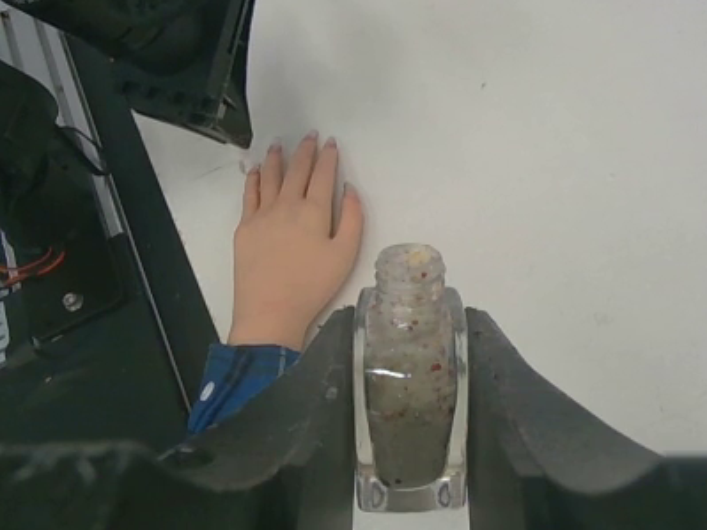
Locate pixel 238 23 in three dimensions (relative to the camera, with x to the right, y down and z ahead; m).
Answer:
(-0.070, -0.148, 0.428)

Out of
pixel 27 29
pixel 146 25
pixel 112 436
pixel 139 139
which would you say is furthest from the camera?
pixel 27 29

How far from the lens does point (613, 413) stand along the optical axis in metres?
0.412

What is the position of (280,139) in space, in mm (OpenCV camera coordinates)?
(-59, -105, 579)

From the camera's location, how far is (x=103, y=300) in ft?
1.701

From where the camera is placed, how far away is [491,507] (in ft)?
0.271

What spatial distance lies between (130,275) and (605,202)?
0.356 m

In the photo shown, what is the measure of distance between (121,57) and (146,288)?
18.8 cm

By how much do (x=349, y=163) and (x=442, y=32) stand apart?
0.533ft

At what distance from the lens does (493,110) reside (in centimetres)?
55.2

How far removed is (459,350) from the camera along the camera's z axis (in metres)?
0.121

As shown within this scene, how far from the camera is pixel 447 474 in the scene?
124 millimetres

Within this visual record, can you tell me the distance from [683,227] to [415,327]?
41.0 centimetres

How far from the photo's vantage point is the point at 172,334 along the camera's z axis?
50.9 cm

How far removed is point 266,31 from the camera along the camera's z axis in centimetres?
65.6

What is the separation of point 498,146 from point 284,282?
0.203 m

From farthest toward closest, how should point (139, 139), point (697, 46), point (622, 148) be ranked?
point (139, 139) > point (697, 46) > point (622, 148)

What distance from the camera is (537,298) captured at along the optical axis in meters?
0.460

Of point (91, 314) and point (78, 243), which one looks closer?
point (91, 314)

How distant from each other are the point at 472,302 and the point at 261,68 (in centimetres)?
30.7

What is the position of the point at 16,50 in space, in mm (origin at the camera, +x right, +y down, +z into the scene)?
(-330, -212, 706)

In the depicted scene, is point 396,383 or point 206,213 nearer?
point 396,383
